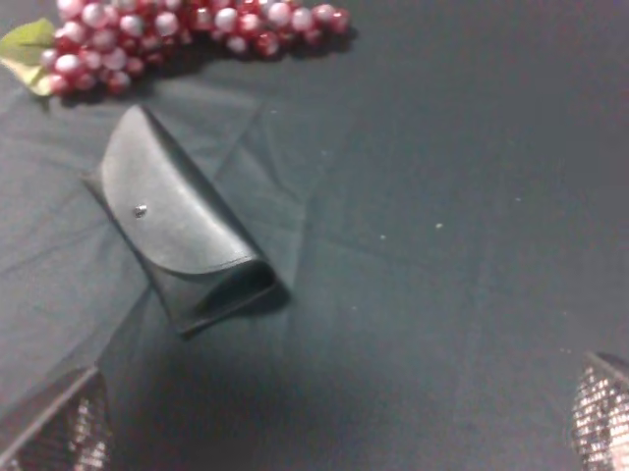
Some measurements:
How far would I have to move to get from the spot at pixel (383, 299) to the spot at pixel (101, 153) in a straight line (centimetres)?
Answer: 25.0cm or so.
How far would I have to move to get from the spot at pixel (169, 265) to the spot at pixel (496, 151) in a straight line (centimetres)?
Answer: 25.4cm or so.
How far would I have to move to get from the spot at pixel (79, 231) to the spot at pixel (62, 335) in a straight line (centimetres)?
Answer: 7.9cm or so.
So how far away from us is the spot at pixel (383, 299) in this picture (centimetres)?
Answer: About 38.6cm from the camera.
At what distance from the camera does the spot at pixel (169, 265) appear (centimetres)?
Answer: Maybe 38.5cm.
What is the depth value of the spot at pixel (62, 335) (centimetres)?
Answer: Roughly 39.0cm from the viewpoint.
What depth does the camera see the spot at pixel (309, 169) at (centimetres)?
Answer: Close to 45.2cm.
What is the distance between the camera and the spot at pixel (79, 231) (centimetres)?
Answer: It's about 42.9cm away.
